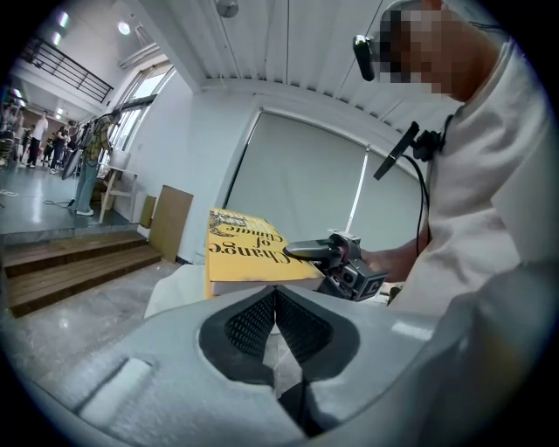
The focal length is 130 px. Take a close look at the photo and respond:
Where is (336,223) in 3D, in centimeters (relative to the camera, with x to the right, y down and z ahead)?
(82.3, 1.3, 178.2)

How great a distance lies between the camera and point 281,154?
1.780m

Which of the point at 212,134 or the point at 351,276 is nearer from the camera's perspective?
the point at 351,276

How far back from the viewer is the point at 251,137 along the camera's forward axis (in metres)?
1.786

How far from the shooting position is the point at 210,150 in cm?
159.9

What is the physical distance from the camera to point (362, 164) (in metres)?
1.735

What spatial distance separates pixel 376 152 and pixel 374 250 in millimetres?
1576

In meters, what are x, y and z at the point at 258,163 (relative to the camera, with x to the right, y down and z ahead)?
(-0.284, -0.845, 1.799)

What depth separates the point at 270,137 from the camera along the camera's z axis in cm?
177.7

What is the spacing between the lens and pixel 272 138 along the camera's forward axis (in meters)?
1.776

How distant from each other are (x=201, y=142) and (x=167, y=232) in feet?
4.616

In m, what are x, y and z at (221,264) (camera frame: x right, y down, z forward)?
(-0.061, 0.046, 0.131)

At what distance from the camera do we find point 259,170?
1.802 metres

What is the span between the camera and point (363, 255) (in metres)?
0.230

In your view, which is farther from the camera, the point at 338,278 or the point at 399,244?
the point at 399,244

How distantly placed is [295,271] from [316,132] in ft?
7.234

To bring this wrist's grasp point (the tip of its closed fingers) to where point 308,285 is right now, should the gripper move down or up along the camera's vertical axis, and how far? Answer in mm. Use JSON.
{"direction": "down", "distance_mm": 34}

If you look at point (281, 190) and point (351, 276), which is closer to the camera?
point (351, 276)

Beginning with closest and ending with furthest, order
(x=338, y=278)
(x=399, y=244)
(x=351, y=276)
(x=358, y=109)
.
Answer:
1. (x=351, y=276)
2. (x=338, y=278)
3. (x=358, y=109)
4. (x=399, y=244)

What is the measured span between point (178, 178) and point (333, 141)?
7.783 feet

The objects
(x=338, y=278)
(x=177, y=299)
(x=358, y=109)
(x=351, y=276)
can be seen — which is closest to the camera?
(x=351, y=276)

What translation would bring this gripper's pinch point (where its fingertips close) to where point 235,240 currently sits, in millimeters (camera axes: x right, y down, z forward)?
(-75, -25, 88)

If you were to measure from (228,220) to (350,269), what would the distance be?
25.4cm

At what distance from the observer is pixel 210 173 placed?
63.29 inches

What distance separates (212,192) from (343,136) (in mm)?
2108

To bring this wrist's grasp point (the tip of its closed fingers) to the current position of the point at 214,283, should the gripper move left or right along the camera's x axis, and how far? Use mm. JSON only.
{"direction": "left", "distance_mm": 66}

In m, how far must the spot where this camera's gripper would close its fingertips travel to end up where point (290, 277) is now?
0.048
